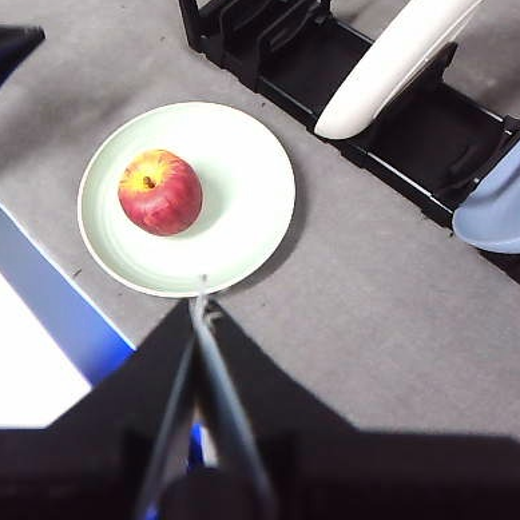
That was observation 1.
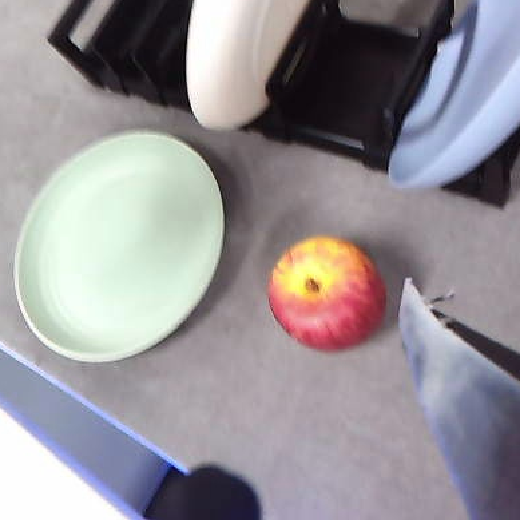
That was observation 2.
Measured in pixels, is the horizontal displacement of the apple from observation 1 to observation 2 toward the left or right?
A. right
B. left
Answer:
A
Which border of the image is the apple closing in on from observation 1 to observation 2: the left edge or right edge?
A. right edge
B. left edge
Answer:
A
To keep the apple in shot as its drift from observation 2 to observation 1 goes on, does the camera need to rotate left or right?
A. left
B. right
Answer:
A
